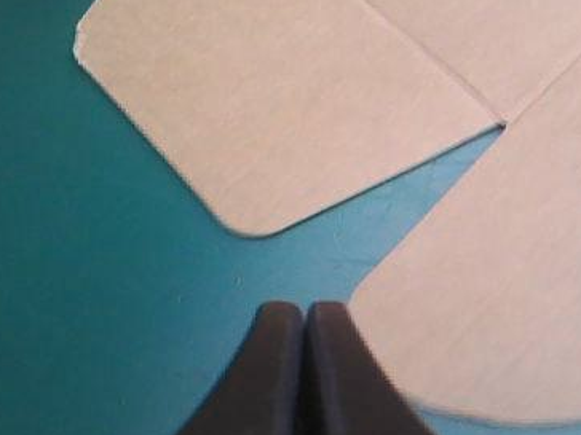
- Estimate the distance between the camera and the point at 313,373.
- ~98 millimetres.
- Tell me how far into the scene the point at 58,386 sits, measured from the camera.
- ~281 millimetres.
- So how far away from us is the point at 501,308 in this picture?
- ~265 millimetres.
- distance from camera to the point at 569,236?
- ~266 millimetres.
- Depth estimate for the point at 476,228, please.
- ~273 millimetres.
